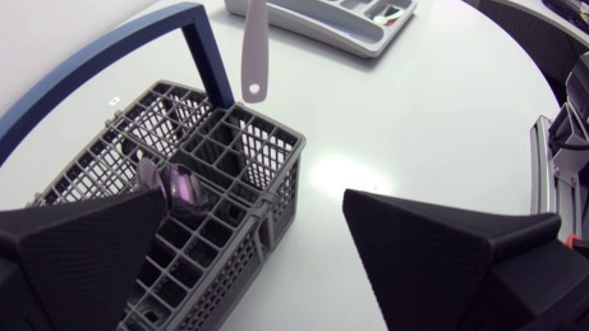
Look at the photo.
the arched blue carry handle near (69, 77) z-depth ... 8.9 cm.
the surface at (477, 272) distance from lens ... 4.8 cm.
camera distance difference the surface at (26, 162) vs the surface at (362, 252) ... 20.9 cm.
